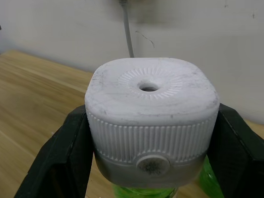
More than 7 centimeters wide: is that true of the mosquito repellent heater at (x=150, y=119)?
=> no
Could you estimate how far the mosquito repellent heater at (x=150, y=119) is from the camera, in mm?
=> around 61 millimeters
